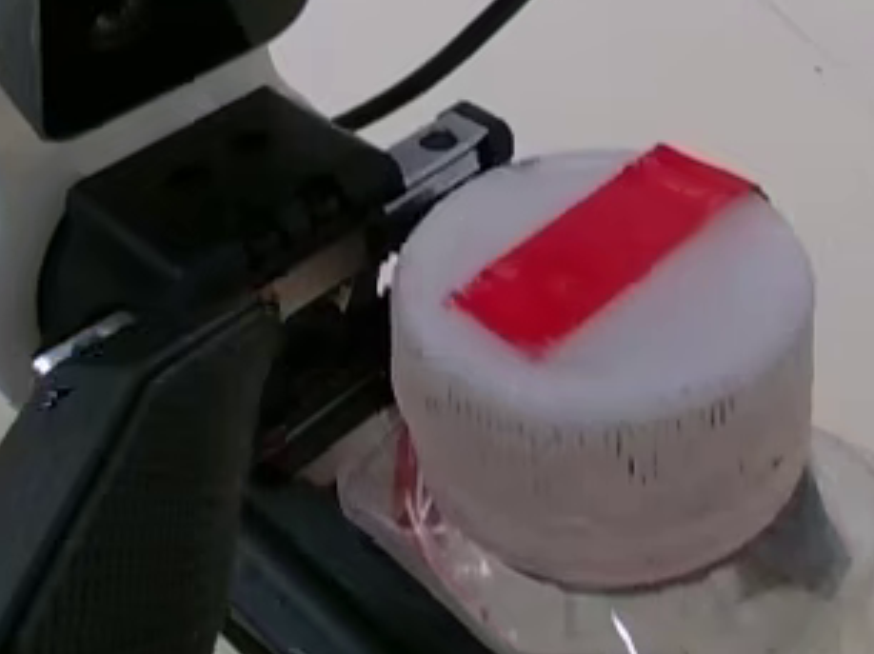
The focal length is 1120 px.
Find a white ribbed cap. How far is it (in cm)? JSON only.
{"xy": [612, 461], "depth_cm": 9.6}
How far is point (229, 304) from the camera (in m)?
0.094
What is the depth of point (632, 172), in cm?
12.0
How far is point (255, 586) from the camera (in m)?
0.135
